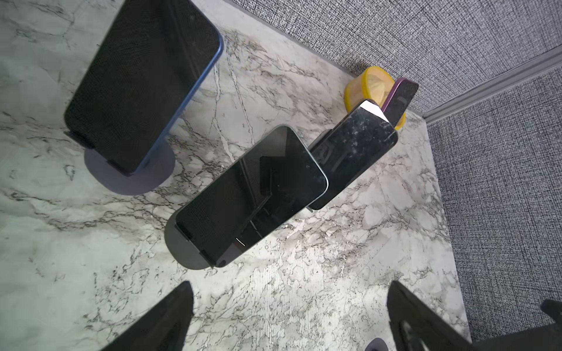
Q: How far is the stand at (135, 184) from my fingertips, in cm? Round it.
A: I'd put it at 23 cm.
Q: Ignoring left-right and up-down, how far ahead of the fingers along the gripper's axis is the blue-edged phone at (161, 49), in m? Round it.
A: 0.11 m along the approach axis.
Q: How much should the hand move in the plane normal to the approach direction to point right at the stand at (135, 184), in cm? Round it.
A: Aligning the claw with the stand at (135, 184) in the gripper frame takes 18 cm to the left and 2 cm down.
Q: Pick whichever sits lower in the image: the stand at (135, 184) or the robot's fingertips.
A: In the image, the robot's fingertips appear lower than the stand at (135, 184).
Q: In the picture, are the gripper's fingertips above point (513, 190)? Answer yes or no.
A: No.
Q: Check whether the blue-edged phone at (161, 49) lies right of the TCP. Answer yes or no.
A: no
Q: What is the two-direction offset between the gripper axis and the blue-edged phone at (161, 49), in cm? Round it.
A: It's 10 cm to the left and 10 cm up in the gripper's frame.
